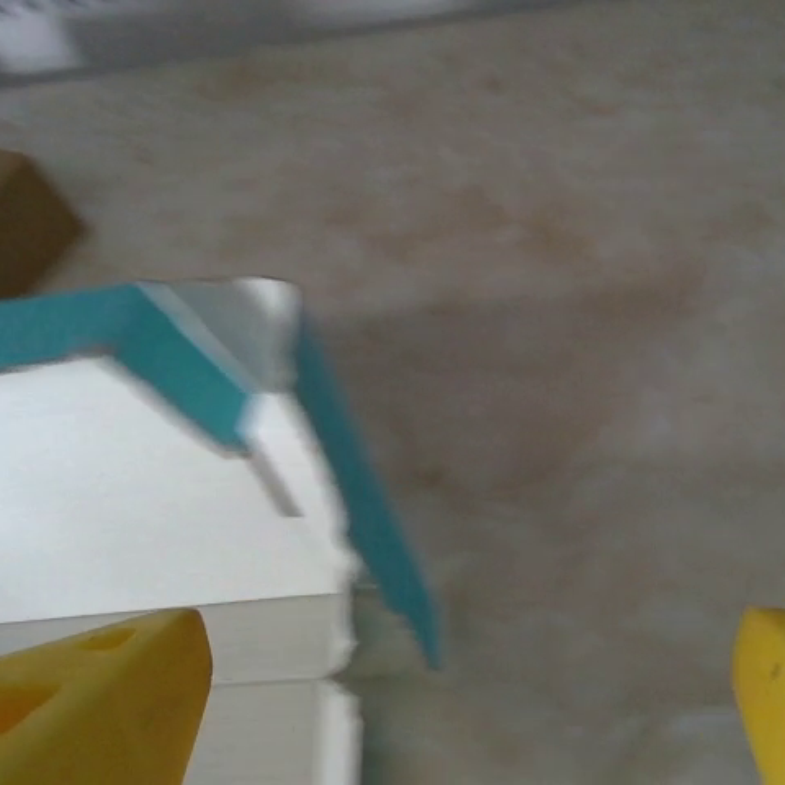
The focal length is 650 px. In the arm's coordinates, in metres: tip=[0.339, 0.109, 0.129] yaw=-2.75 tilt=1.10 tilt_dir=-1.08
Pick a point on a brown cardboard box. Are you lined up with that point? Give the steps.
Brown cardboard box: pixel (12, 228)
Going straight down, the gripper lands at: (544, 756)
Gap right in the picture ≈ -0.254 m
Gap up in the picture ≈ 0.240 m
Picture right, in the arm's axes = (cos(yaw), sin(yaw)) = (cos(-2.75), sin(-2.75)) = (-0.924, -0.382)
Picture up, in the arm's axes = (-sin(yaw), cos(yaw)) = (0.382, -0.924)
Move = gap right × picture right + gap up × picture up = -0.254 × (-0.924, -0.382) + 0.240 × (0.382, -0.924) = (0.326, -0.125) m
New position = tip + move = (0.339, 0.109) + (0.326, -0.125) = (0.665, -0.016) m
Length of the move = √(0.326² + (-0.125)²) = 0.349 m
Lined up (within 0.02 m)? 0.349 ≥ 0.02, so no
